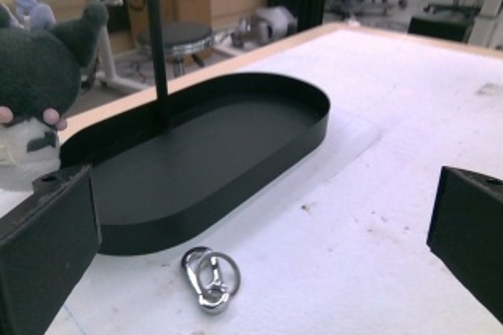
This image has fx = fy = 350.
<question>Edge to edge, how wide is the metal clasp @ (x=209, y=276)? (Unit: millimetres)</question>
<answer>I'd say 32 millimetres.</answer>
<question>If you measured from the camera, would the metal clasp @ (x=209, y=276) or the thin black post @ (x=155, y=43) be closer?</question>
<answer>That's the metal clasp.</answer>
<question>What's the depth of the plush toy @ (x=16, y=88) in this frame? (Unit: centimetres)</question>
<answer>It's about 23.3 centimetres away.</answer>
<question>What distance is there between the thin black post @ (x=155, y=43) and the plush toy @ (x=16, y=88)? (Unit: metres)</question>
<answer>About 0.131 metres.</answer>
